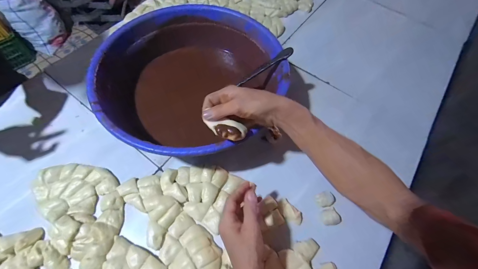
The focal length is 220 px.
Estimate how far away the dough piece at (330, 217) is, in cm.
46.6
